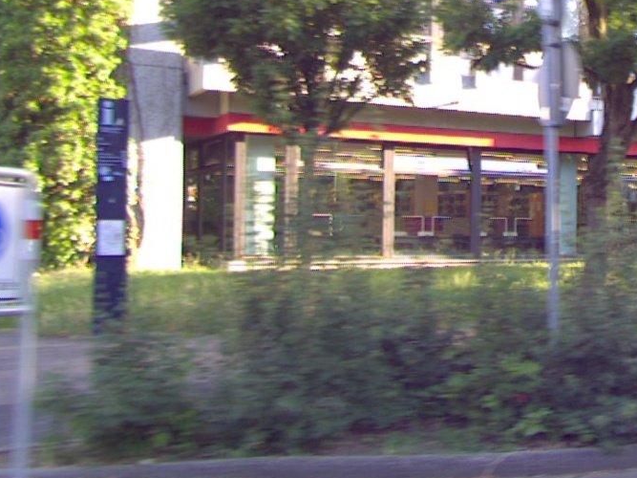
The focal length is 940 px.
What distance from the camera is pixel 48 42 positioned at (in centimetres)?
1935

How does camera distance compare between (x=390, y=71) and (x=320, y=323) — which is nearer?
(x=320, y=323)

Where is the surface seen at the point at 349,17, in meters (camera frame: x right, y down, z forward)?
(0.39, -2.63, 11.67)

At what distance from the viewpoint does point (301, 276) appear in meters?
6.04

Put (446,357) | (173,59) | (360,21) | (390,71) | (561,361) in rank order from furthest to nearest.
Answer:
(173,59) → (390,71) → (360,21) → (446,357) → (561,361)

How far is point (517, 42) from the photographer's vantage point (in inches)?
479

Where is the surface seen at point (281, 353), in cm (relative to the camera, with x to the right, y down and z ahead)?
(-22, 70, 623)

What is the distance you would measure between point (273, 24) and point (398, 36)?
303cm

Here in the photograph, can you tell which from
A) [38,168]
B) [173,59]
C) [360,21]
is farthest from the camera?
[173,59]

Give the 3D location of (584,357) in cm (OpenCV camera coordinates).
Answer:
(179, 77, 616)

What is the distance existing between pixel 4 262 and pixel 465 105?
18725mm

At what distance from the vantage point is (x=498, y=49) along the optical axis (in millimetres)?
12721

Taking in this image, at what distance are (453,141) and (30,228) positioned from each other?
741 inches

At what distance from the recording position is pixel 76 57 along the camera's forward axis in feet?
63.2

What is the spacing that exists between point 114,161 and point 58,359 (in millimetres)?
3204

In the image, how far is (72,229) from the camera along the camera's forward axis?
65.3 feet

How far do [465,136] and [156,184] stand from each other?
7.38 m

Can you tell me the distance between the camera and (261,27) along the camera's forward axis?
11.4 meters

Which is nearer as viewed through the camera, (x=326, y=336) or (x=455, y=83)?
(x=326, y=336)

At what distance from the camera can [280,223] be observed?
6733mm

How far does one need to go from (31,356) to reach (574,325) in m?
6.15

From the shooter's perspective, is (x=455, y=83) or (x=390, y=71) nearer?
(x=390, y=71)

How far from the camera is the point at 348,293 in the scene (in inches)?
258
